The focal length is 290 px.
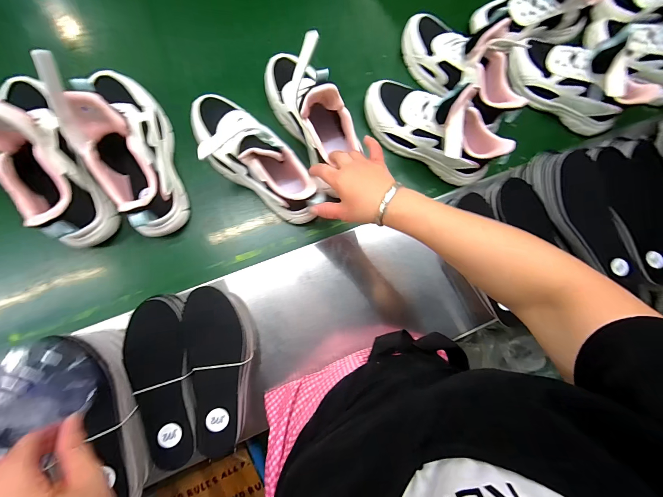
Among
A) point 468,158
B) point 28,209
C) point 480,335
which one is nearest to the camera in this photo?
point 28,209

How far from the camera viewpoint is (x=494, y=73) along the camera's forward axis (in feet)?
1.549

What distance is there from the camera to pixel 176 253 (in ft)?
1.541

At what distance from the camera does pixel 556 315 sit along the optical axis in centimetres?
23.6

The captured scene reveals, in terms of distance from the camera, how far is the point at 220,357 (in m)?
0.383

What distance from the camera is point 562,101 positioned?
550mm

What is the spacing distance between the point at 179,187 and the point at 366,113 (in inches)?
13.15

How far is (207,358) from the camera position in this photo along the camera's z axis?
383 millimetres

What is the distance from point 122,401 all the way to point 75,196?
0.276 meters

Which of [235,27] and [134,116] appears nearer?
[134,116]

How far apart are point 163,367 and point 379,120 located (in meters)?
0.494

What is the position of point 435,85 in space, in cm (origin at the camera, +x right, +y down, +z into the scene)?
(18.7, -29.2, 51.6)

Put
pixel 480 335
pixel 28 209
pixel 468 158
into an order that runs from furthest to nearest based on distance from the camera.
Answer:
1. pixel 480 335
2. pixel 468 158
3. pixel 28 209

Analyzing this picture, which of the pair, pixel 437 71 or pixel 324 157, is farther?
pixel 437 71

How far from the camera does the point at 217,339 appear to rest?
38.6cm

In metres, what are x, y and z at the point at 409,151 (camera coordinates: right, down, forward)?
(0.136, -0.170, 0.502)

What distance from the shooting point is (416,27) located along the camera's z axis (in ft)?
1.649

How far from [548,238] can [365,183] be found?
395mm

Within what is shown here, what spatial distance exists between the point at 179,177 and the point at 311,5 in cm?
39.5

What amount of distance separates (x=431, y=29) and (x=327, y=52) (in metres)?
0.183

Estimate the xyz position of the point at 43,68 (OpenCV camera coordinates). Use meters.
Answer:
(-0.284, -0.177, 0.284)

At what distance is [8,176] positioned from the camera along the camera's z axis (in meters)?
0.347

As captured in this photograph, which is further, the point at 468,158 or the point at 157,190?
the point at 468,158
